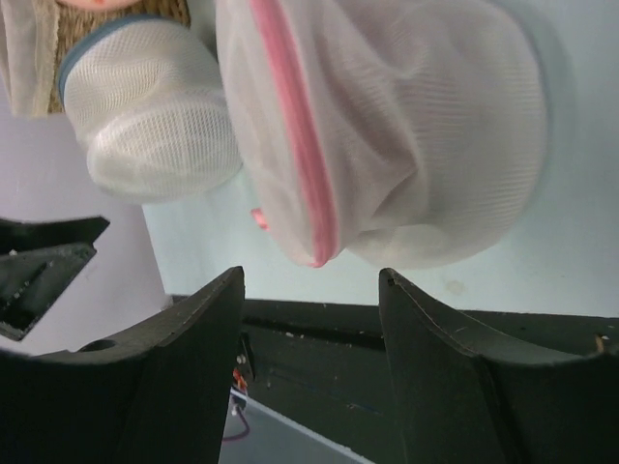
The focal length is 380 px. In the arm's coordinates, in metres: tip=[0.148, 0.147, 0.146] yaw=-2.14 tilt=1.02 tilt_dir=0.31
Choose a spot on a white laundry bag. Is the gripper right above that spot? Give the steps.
White laundry bag: pixel (388, 116)
Spot straight below the gripper: (484, 218)
Error right in the image ≈ 0.001 m
Error up in the image ≈ 0.060 m
Image right, in the arm's axes = (cos(yaw), sin(yaw)) = (cos(-2.14), sin(-2.14)) = (-0.539, -0.842)
Image up, in the arm's axes = (-sin(yaw), cos(yaw)) = (0.842, -0.539)
Move = error right · image right + error up · image up = 0.001 · (-0.539, -0.842) + 0.060 · (0.842, -0.539) = (0.050, -0.033) m
New position = tip + move = (0.148, 0.147) + (0.050, -0.033) = (0.198, 0.114) m
Length of the move = √(0.050² + (-0.033)²) = 0.060 m
Lined up (within 0.02 m)? 0.060 ≥ 0.02, so no
